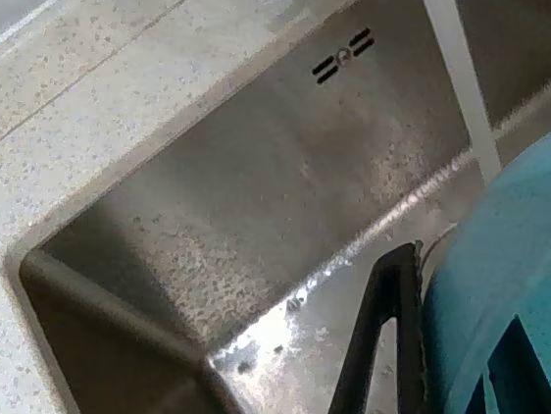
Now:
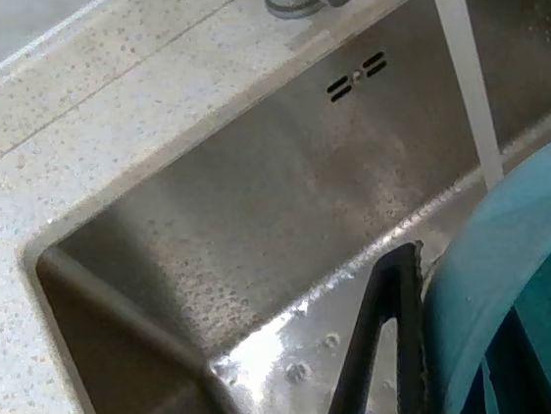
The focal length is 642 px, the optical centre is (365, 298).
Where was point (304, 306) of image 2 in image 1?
[302, 294]
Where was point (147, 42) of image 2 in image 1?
[122, 30]
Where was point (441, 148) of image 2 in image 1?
[435, 126]
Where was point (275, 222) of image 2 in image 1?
[265, 211]
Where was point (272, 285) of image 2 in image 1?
[267, 276]
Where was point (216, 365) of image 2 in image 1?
[214, 359]
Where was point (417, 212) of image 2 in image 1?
[413, 193]
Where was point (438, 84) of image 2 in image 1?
[429, 59]
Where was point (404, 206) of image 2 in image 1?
[400, 187]
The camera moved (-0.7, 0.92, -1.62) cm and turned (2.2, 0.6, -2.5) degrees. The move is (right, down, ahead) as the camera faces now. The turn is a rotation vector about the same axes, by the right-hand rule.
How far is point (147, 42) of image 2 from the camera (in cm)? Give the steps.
Match in image 1: (122, 30)
Lens distortion: small
Corrected for the turn = (122, 30) rotated by (-2.2, -0.6, 2.5) degrees = (129, 47)
Disparity in x = 129 - 147 = -18 px
Pixels from centre = 129 - 365 = -236 px
Depth = (focal length * move right - pixels from centre * move ahead) / disparity = (642 * (-0.7) - (-236) * (-1.62)) / (-18) = (-449.4 - 382.32) / (-18) = -831.72 / (-18) = 46.2 cm
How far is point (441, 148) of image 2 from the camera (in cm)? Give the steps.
Match in image 1: (435, 126)
Lens distortion: small
Corrected for the turn = (435, 126) rotated by (-2.2, -0.6, 2.5) degrees = (434, 155)
Disparity in x = 434 - 441 = -7 px, too small to triangulate
Depth by eye ~ 53.7 cm
